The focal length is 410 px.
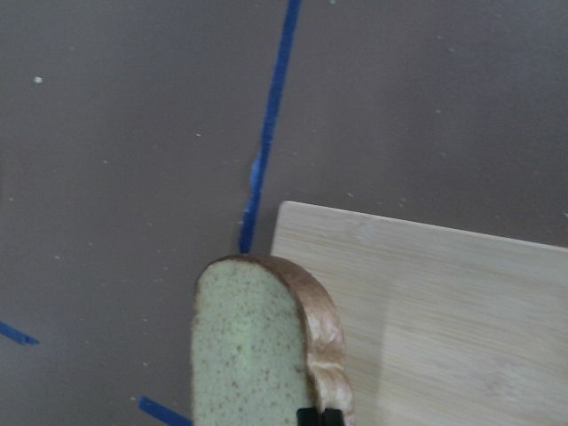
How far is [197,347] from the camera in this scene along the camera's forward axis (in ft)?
0.613

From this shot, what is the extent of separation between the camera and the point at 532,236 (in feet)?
0.671

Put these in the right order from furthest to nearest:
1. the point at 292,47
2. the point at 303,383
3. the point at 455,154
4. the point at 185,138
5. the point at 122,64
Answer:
the point at 122,64, the point at 185,138, the point at 292,47, the point at 455,154, the point at 303,383

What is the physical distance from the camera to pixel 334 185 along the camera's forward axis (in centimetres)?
25.2

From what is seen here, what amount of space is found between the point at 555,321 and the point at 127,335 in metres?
0.276

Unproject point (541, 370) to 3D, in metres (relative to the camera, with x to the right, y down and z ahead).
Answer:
(0.116, 0.072, 0.184)

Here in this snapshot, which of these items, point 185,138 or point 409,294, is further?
point 185,138

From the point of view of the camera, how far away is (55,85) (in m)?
0.378

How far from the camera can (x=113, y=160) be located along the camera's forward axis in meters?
0.336

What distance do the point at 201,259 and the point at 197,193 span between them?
4.8cm

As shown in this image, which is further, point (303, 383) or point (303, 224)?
point (303, 224)

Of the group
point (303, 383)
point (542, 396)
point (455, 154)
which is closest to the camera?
point (303, 383)

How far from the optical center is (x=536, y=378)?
0.185 m

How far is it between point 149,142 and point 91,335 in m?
0.161

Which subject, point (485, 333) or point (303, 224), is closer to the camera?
point (485, 333)

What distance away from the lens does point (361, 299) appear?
220 mm

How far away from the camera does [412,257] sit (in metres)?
0.213

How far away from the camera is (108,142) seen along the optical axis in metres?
0.340

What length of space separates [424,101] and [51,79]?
337 mm

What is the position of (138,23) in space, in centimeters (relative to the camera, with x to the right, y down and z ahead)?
(-12.1, -15.6, 33.9)

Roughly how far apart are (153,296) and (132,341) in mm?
38

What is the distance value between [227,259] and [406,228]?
0.097m

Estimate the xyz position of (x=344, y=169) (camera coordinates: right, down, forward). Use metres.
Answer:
(0.036, -0.026, 0.251)
